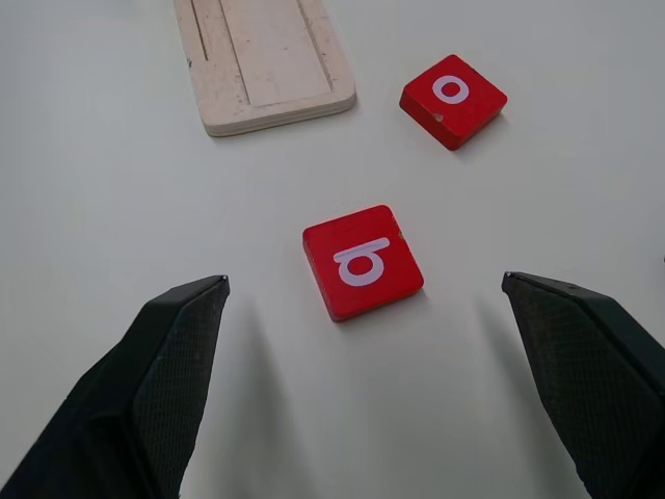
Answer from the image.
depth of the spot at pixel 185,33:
16.6 cm
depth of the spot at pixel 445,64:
16.0 cm
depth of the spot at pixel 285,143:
15.5 cm
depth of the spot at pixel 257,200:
14.5 cm
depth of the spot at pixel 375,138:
15.8 cm
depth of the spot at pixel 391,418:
12.0 cm
